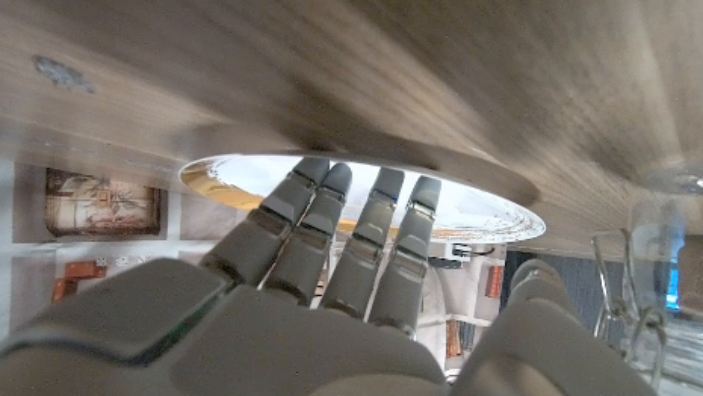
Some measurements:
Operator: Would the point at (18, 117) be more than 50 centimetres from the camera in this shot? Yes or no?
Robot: no
